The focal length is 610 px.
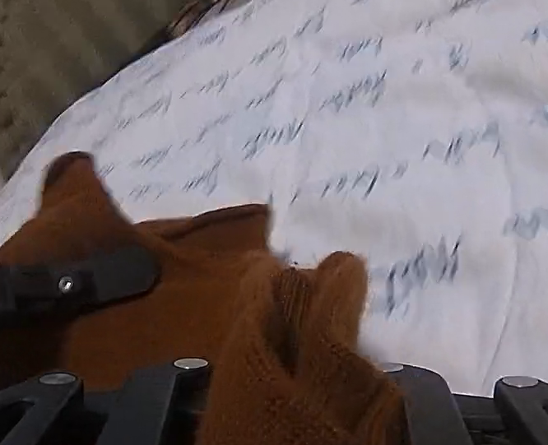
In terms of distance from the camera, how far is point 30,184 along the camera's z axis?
0.608m

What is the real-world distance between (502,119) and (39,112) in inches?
38.51

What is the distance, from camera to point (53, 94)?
104.9 centimetres

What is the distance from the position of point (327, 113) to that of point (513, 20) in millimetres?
113

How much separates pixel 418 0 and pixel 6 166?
0.928 meters

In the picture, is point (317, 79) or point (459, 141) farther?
point (317, 79)

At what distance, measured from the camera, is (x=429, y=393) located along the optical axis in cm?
8.8

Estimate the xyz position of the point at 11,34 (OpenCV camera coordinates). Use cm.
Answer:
(-47.3, -33.1, 99.1)

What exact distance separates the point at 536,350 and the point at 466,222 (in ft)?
0.219

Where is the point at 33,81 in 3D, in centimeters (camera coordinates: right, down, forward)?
(-43.7, -25.2, 102.9)

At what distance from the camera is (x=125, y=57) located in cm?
107.2

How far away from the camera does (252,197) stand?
12.82 inches

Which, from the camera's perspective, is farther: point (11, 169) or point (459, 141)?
point (11, 169)

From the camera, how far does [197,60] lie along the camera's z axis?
1.743ft

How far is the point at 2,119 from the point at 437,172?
3.236 ft

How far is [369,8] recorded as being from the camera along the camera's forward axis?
0.386m

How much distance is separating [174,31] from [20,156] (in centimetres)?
36.7

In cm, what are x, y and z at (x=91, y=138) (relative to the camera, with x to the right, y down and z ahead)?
(-18.5, -8.4, 59.8)

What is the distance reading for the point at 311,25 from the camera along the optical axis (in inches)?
17.01

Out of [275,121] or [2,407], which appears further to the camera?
[275,121]

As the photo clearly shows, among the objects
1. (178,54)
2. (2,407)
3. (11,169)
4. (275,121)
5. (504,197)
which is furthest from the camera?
(11,169)

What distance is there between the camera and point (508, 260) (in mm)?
188

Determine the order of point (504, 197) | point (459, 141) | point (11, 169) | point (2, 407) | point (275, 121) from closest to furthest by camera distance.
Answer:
point (2, 407) < point (504, 197) < point (459, 141) < point (275, 121) < point (11, 169)
